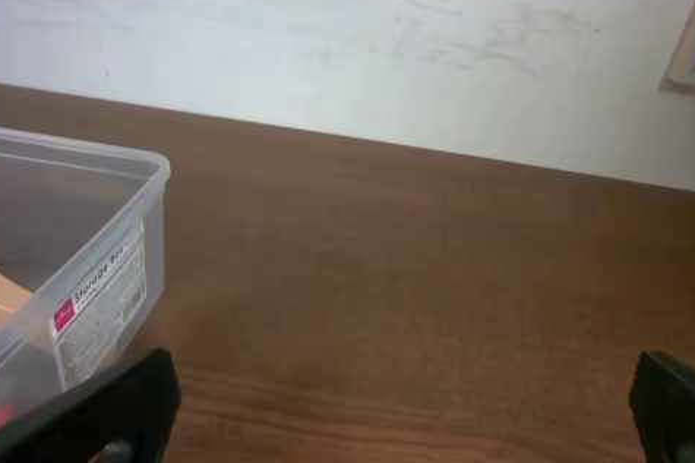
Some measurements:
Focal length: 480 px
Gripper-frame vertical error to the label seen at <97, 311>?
Down: 3.1 inches.
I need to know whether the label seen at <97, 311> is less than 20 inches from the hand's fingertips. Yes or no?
Yes.
